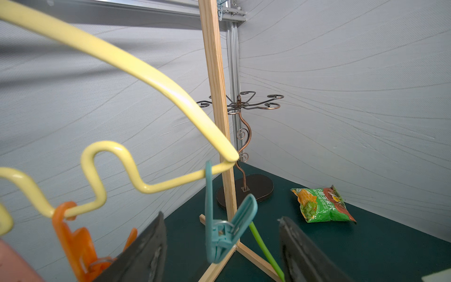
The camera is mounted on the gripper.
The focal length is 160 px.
- the teal clothespin seen at [212, 239] in-plane TCP correction: Left by 0.7 cm, down by 1.2 cm.
